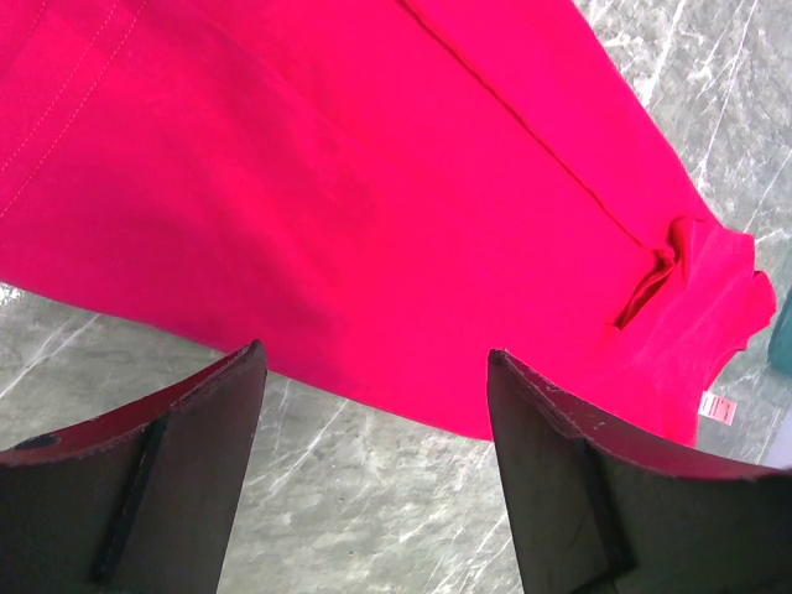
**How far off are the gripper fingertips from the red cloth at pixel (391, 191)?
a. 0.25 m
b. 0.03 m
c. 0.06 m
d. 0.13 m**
d.

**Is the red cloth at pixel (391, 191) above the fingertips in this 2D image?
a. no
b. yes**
b.

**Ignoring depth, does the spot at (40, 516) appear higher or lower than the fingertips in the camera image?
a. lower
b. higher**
a.

